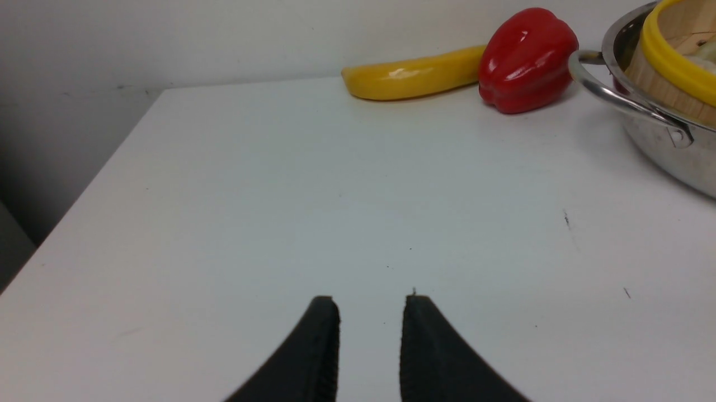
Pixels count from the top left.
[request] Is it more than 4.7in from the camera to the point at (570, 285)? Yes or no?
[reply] yes
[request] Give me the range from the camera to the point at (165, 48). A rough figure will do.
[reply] 21in
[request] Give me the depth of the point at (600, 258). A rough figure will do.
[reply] 12in
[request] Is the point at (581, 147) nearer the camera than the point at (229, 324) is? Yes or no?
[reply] no
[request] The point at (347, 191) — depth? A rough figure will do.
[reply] 16in
